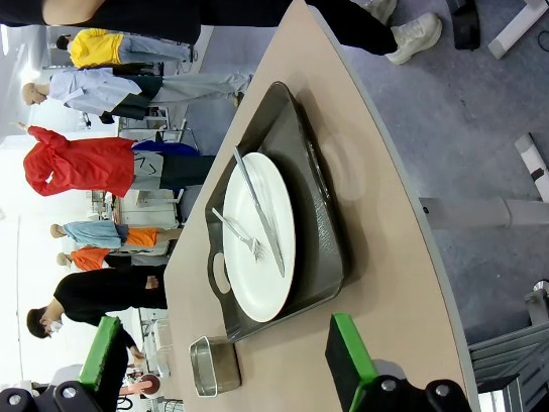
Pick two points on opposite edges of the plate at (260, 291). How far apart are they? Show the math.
Physical size ≈ 25.2 cm
Edge pixels: (259, 153), (259, 321)
Apparent size = 321 − 153 = 168 px
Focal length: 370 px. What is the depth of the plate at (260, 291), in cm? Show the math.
Distance from the camera = focal length × physical size ÷ apparent size = 370 × 25.2 ÷ 168 = 55.5 cm
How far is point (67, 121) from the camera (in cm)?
443.3
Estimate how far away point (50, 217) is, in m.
4.386
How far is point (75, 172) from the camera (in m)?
2.423
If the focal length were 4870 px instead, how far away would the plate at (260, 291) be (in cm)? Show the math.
Distance from the camera = focal length × physical size ÷ apparent size = 4870 × 25.2 ÷ 168 = 730.5 cm
